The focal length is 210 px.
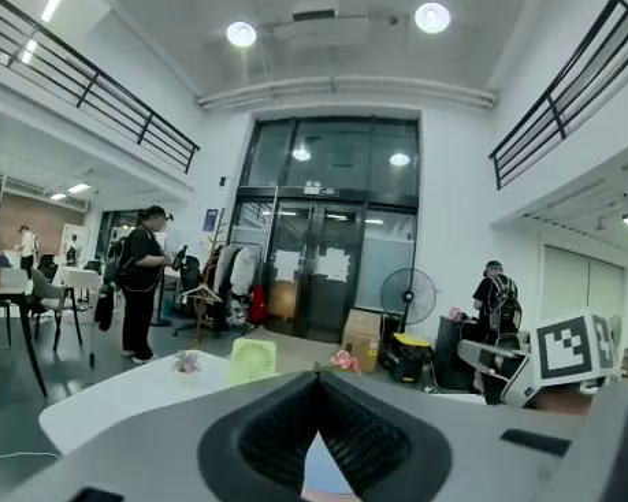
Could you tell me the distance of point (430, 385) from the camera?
213.8 cm

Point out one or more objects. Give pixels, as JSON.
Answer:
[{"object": "blue plate", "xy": [322, 467]}]

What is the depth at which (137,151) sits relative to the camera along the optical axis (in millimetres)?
2870

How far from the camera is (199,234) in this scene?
13.456 ft

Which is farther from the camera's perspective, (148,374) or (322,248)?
(322,248)

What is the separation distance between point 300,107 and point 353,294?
13.433 ft

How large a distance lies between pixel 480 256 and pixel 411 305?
151.8 cm

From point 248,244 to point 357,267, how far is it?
2.09m

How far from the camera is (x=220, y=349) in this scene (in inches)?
99.46

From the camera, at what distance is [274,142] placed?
458.4 centimetres

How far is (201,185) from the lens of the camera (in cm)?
430.0

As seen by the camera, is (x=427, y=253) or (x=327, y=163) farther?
(x=327, y=163)

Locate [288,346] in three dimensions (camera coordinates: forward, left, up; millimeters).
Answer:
(3094, 421, -1531)

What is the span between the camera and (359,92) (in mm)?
3789

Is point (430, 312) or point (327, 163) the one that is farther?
point (327, 163)

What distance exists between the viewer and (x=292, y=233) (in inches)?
158.11

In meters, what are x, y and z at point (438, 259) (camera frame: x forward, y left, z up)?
(3.137, -2.060, -0.108)

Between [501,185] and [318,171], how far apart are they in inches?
137.16
